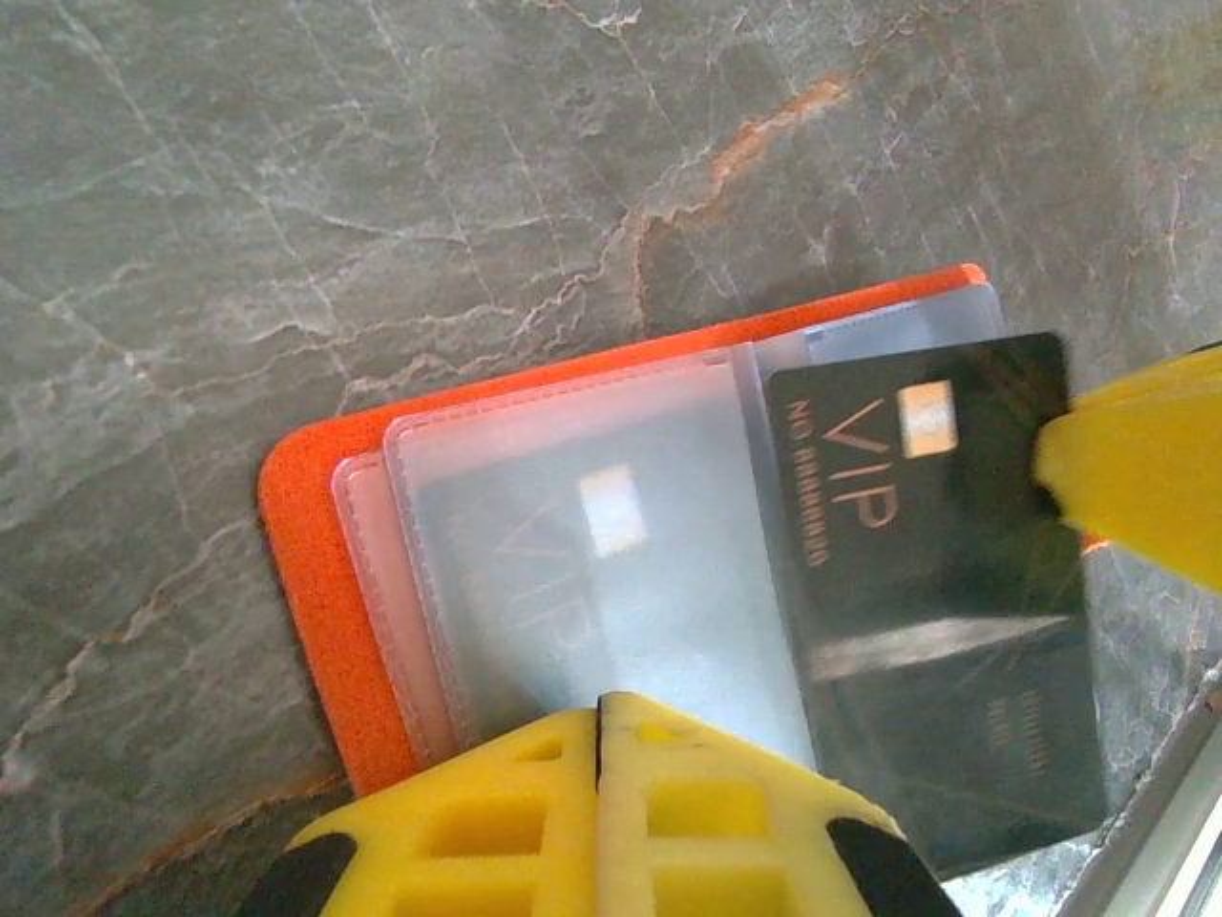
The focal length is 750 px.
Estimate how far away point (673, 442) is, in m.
0.10
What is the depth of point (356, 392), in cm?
8.9
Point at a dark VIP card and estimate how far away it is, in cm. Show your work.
Pixel: (940, 610)
Opposite edges: (913, 355), (966, 870)
Span in the image = √((966 - 913)² + (870 - 355)²) = 518 px
Real span ≈ 8.3 cm
Distance = focal length × real span / span in the image = 750 × 8.3 / 518 = 12.0 cm
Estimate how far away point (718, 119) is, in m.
0.13
